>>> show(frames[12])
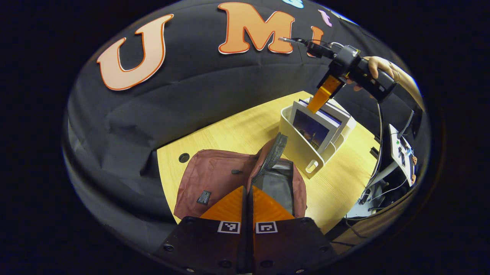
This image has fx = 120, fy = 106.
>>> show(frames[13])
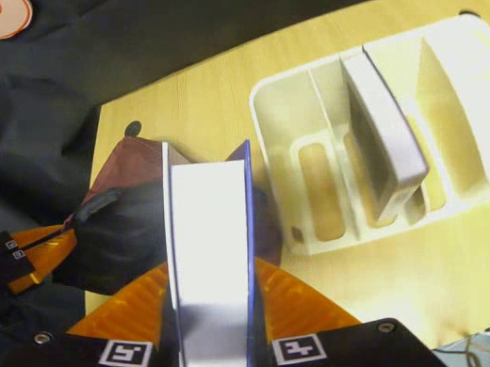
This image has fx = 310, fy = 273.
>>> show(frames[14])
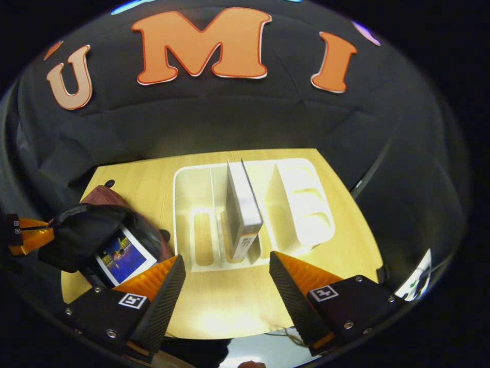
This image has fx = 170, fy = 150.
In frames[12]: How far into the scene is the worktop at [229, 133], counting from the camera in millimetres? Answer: Approximately 592 mm
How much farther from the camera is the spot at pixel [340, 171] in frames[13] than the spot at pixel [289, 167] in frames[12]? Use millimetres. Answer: 126 mm
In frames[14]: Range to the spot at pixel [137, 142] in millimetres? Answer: Approximately 527 mm
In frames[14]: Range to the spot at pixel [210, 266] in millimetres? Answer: Approximately 396 mm
